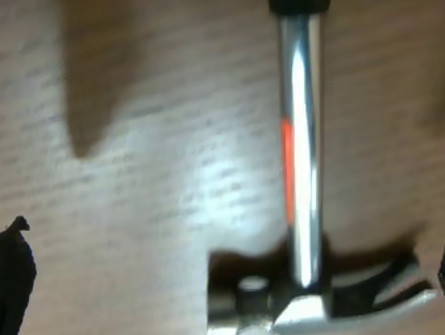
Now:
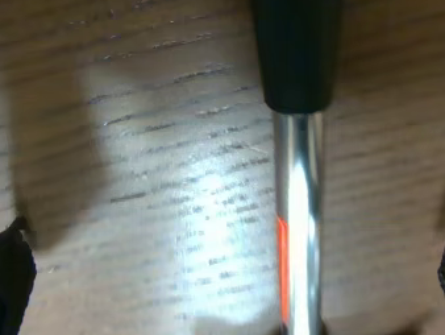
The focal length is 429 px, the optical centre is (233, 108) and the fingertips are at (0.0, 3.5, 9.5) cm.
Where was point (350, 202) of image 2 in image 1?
[348, 114]
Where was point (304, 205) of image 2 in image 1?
[306, 112]
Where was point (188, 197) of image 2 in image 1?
[202, 111]
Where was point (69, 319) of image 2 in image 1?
[98, 231]
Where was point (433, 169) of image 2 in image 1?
[424, 81]
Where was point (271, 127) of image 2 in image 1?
[275, 34]
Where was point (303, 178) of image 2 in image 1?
[304, 84]
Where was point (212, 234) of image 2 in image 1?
[223, 147]
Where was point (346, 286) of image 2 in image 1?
[346, 199]
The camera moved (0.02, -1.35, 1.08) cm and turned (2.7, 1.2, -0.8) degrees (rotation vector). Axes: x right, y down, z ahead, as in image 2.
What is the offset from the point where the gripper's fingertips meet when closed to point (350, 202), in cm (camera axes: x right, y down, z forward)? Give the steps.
Match in image 1: (348, 114)
Lens distortion: small
Without the rotation = (348, 114) rotated by (-2.7, -1.2, 0.8) degrees = (338, 136)
Disparity in y = 136 - 202 = -66 px
Pixels from centre = 136 - 108 = 28 px
Depth = (focal length * move down - pixels from centre * move ahead) / disparity = (429 * (-1.35) - 28 * 1.08) / (-66) = (-579.15 - 30.24) / (-66) = -609.39 / (-66) = 9.2 cm
Right of the camera = (x - centre x) * depth / focal length = (350 - 233) * 9.2 / 429 = 2.5 cm
Down from the camera = (y - centre y) * depth / focal length = (202 - 108) * 9.2 / 429 = 2.0 cm
Offset = (right, down, depth) - fingertips = (2.5, 2.0, 9.2) - (0.0, 3.5, 9.5) = (2.5, -1.5, -0.3) cm
Between the fingers? maybe
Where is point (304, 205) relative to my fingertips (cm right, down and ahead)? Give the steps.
Match in image 1: (306, 112)
Lens distortion: small
Without the rotation = (306, 112) rotated by (-2.7, -1.2, 0.8) degrees = (297, 133)
Disparity in y = 133 - 205 = -72 px
Pixels from centre = 133 - 108 = 25 px
Depth = (focal length * move down - pixels from centre * move ahead) / disparity = (429 * (-1.35) - 25 * 1.08) / (-72) = (-579.15 - 27) / (-72) = -606.15 / (-72) = 8.4 cm
Right of the camera = (x - centre x) * depth / focal length = (304 - 233) * 8.4 / 429 = 1.4 cm
Down from the camera = (y - centre y) * depth / focal length = (205 - 108) * 8.4 / 429 = 1.9 cm
Offset = (right, down, depth) - fingertips = (1.4, 1.9, 8.4) - (0.0, 3.5, 9.5) = (1.4, -1.6, -1.1) cm
Between the fingers? no
